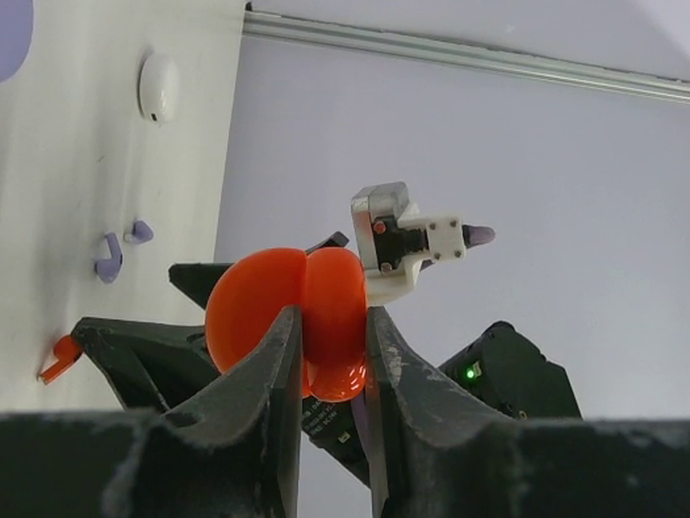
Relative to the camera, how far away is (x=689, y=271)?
0.950m

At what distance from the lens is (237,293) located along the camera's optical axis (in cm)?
16.0

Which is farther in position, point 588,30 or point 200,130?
point 588,30

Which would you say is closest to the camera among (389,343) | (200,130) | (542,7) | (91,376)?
(389,343)

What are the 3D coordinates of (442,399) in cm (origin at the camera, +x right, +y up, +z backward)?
(1.5, -2.2, -8.1)

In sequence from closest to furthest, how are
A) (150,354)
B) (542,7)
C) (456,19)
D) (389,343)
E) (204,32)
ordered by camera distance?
(389,343)
(150,354)
(204,32)
(542,7)
(456,19)

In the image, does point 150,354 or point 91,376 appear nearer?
point 150,354

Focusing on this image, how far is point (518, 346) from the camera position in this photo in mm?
248

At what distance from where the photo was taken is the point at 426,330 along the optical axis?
2.924ft

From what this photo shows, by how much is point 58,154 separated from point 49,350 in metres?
0.099

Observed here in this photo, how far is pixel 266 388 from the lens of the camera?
0.284ft

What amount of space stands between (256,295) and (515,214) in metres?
0.830

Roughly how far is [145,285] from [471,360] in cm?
29.1

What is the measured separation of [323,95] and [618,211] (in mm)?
575

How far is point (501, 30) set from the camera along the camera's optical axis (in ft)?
2.778

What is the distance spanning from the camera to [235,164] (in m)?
0.862

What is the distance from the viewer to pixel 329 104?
2.894 feet

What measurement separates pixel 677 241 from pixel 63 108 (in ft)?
3.393

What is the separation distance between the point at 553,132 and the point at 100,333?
0.880 m

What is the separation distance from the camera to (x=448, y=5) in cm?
78.7

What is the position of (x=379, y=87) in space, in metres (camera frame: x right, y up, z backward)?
(0.060, 0.301, -0.892)

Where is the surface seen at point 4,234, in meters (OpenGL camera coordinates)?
(-0.138, 0.010, -0.204)
